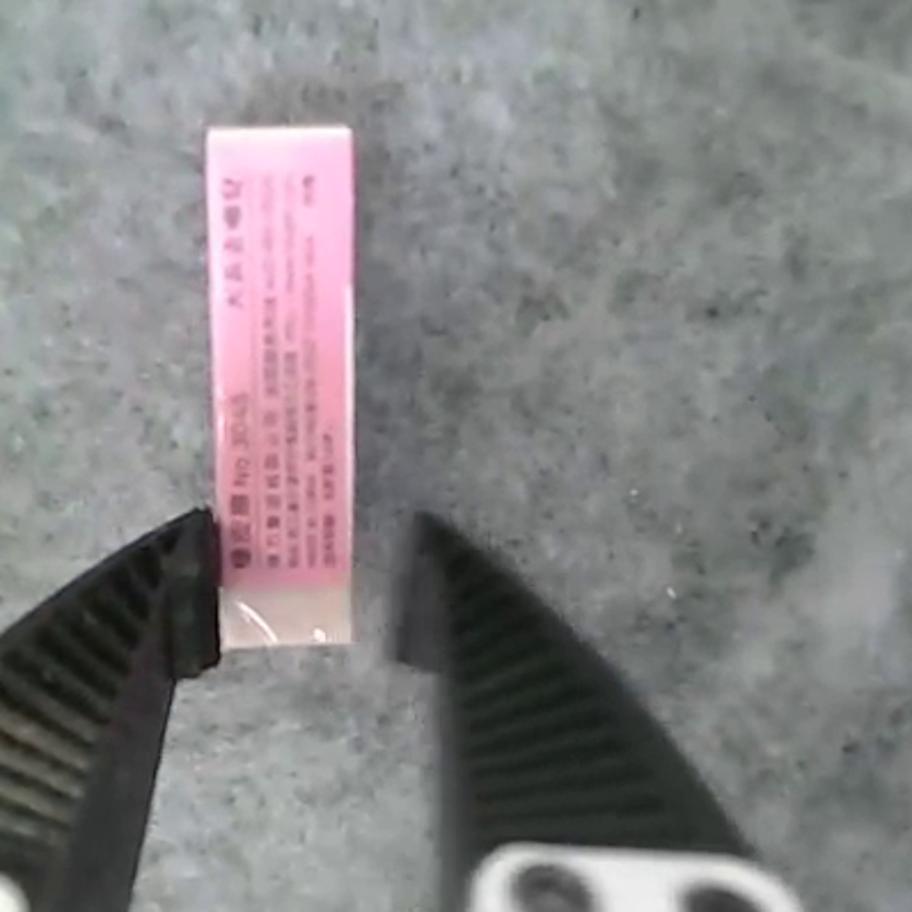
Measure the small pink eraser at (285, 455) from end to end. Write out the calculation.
Physical size ≈ 5.9 cm
Opposite edges: (279, 130), (290, 643)
Size in the image = √((290 − 279)² + (643 − 130)²) = 513 px
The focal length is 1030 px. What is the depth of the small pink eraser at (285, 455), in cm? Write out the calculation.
Distance = focal length × physical size ÷ size in the image = 1030 × 5.9 ÷ 513 = 11.8 cm
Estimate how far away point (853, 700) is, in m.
0.132
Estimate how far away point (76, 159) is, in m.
0.124
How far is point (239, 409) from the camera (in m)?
0.116
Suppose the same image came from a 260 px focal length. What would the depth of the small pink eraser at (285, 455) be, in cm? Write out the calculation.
Distance = focal length × physical size ÷ size in the image = 260 × 5.9 ÷ 513 = 3.0 cm
